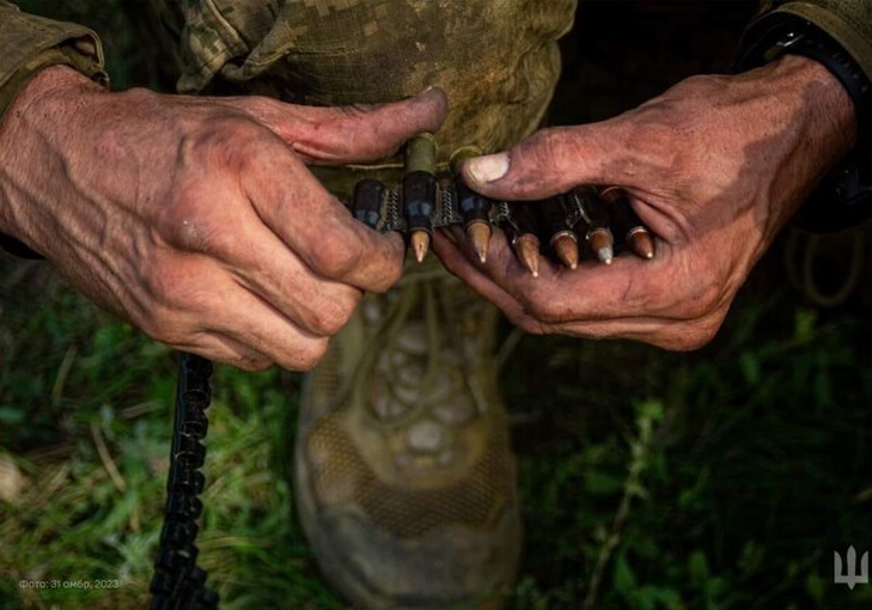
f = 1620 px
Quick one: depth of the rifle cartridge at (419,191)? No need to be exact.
0.83 m
